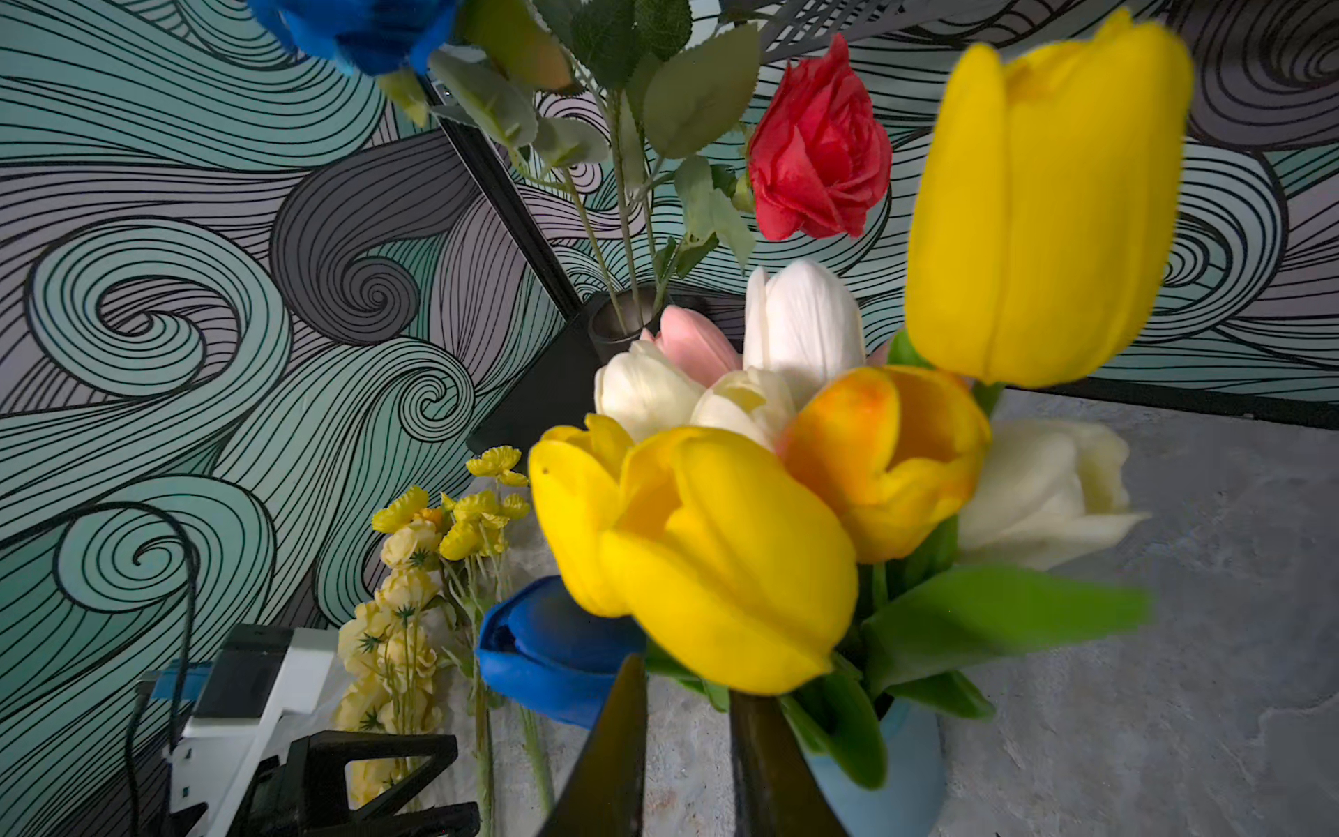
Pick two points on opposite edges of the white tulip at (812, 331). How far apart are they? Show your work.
True size ≈ 3.0 cm
Edge pixels: (744, 339), (861, 327)
Size in the image = √((861 - 744)² + (339 - 327)²) = 118 px
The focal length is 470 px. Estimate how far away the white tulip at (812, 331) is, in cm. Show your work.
Depth = focal length · true size / size in the image = 470 · 3.0 / 118 = 11.9 cm
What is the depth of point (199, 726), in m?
0.21
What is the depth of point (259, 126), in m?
0.46
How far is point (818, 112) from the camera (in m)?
0.19
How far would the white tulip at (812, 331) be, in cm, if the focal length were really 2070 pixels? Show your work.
Depth = focal length · true size / size in the image = 2070 · 3.0 / 118 = 52.6 cm
